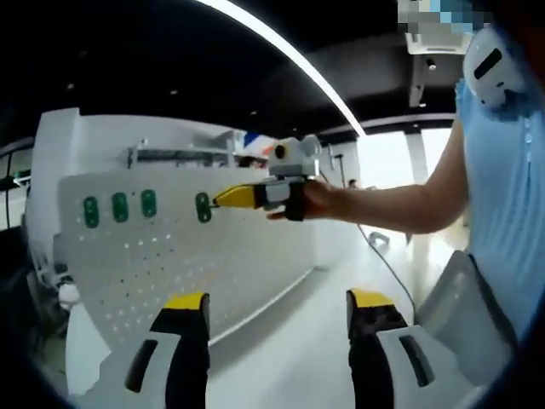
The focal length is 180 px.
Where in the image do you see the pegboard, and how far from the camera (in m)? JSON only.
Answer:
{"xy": [187, 264], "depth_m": 0.289}

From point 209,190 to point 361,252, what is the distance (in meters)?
0.706

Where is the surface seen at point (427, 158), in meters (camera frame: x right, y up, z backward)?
(4.396, 1.452, -3.719)

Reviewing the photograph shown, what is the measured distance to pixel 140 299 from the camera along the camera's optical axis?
0.683 feet

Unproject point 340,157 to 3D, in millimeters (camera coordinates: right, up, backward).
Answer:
(845, 663, -2189)

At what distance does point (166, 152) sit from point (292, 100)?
2346 mm

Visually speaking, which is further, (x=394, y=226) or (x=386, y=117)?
(x=386, y=117)

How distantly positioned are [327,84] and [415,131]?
12.547ft

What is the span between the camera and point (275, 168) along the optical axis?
0.308m

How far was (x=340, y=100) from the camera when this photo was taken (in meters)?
2.656

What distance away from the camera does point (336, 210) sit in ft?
0.986

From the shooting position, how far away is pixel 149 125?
207.9 centimetres

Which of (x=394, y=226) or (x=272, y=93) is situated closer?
(x=394, y=226)

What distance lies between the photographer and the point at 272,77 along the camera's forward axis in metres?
2.172

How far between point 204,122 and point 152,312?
10.970ft

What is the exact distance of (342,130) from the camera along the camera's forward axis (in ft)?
15.366

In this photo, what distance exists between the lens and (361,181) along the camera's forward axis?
4.781 meters

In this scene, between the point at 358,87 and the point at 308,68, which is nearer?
the point at 308,68
